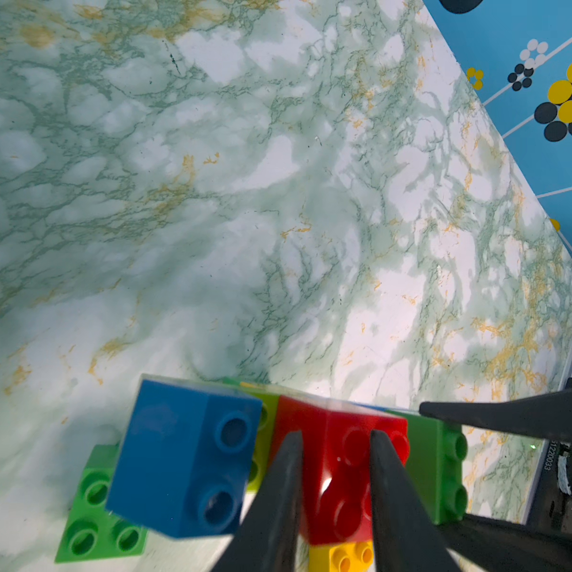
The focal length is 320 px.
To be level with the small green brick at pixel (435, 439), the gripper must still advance 1.7 centimetres.
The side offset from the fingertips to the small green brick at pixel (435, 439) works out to 4.0 centimetres to the right.
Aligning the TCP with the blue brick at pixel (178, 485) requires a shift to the left.
